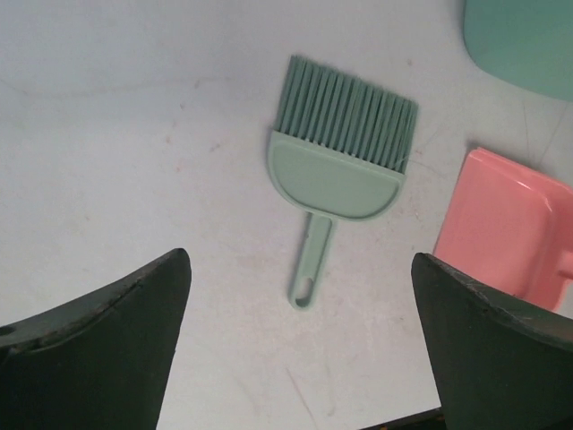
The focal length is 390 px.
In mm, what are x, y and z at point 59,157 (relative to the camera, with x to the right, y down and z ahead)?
(-158, -40, 273)

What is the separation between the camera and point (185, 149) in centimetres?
29.1

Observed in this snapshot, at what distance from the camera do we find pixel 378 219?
1.085 ft

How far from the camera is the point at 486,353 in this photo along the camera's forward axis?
0.286ft

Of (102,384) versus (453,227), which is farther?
(453,227)

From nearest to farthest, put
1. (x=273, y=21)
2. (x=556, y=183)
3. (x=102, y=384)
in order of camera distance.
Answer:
(x=102, y=384) → (x=273, y=21) → (x=556, y=183)

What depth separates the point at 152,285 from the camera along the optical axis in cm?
11.5

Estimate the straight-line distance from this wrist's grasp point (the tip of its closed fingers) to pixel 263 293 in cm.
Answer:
17.1

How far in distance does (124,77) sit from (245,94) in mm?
86

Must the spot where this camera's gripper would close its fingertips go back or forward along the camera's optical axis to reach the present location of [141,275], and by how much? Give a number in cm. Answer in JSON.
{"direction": "back", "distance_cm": 3.4}

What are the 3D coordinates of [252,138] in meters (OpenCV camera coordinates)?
(-0.026, -0.060, 0.302)

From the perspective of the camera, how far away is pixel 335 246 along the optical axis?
1.061ft

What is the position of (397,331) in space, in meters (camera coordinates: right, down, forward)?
(0.101, 0.106, 0.343)

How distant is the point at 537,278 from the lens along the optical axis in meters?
0.373

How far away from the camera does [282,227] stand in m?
0.312

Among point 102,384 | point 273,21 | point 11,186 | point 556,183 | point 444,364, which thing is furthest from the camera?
point 556,183

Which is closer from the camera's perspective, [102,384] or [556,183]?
[102,384]

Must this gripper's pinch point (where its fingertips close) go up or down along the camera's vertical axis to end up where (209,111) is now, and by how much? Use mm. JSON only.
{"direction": "up", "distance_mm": 96}

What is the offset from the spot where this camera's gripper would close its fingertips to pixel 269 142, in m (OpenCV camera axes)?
(-0.018, -0.075, 0.154)

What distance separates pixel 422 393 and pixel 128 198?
0.310m

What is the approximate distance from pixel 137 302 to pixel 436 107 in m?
0.311

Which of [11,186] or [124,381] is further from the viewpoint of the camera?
[11,186]

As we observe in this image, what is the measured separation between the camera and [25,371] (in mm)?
64

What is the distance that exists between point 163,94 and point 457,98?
25.0 cm

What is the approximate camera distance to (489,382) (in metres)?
0.086

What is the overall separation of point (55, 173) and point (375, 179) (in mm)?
243

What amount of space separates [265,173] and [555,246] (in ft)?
0.986
